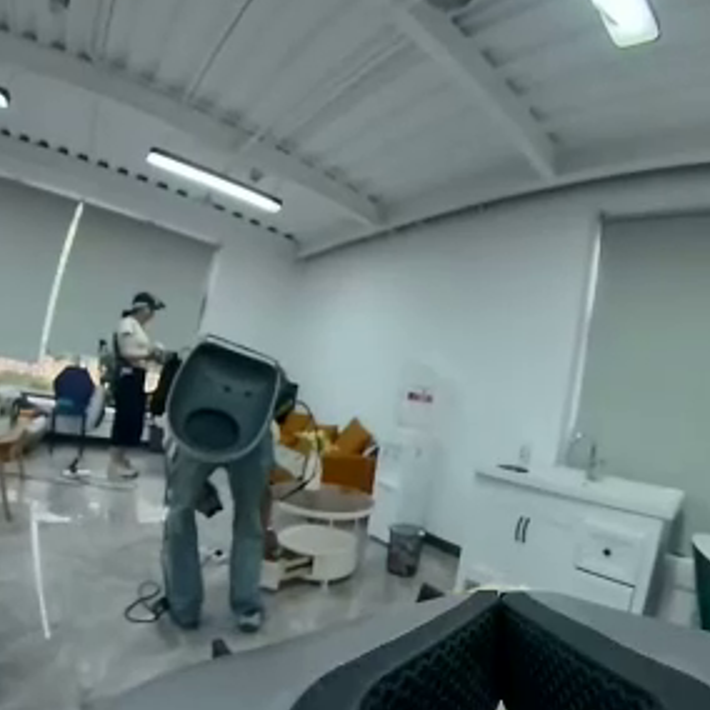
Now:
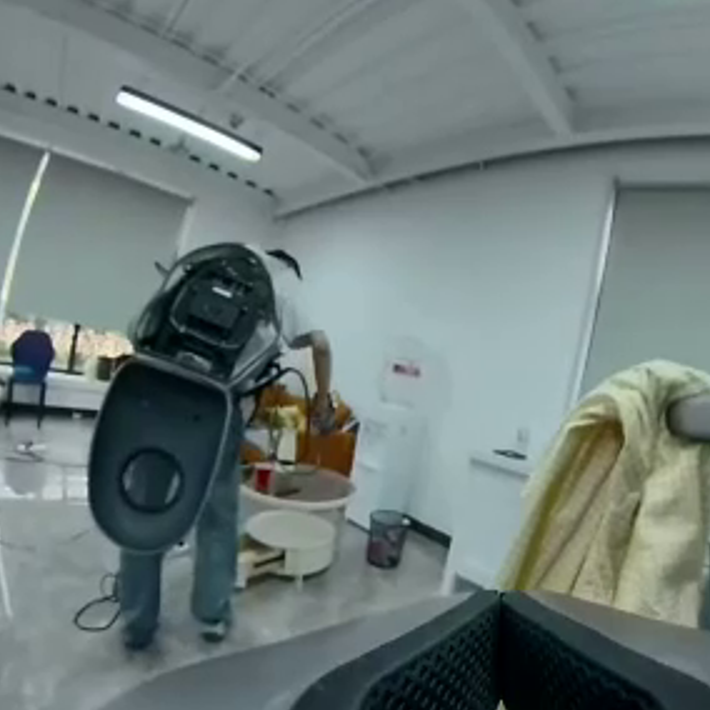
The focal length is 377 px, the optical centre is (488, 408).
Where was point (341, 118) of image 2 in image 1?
[351, 170]
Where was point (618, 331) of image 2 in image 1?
[609, 349]
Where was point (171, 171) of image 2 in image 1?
[197, 219]
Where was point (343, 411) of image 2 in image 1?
[364, 436]
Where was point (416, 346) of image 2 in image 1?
[428, 374]
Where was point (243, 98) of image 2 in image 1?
[262, 156]
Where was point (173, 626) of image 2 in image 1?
[214, 618]
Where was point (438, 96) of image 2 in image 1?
[436, 147]
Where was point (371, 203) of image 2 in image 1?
[383, 245]
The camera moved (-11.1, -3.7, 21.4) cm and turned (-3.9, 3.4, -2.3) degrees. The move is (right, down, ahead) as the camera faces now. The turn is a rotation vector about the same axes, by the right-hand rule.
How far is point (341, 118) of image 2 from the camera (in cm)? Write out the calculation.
Same point in image 1: (351, 170)
Lens distortion: too large to triangulate
Estimated depth ≈ 231.3 cm
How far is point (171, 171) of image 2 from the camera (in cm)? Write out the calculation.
Same point in image 1: (197, 219)
Lens distortion: too large to triangulate
Estimated depth ≈ 279.2 cm
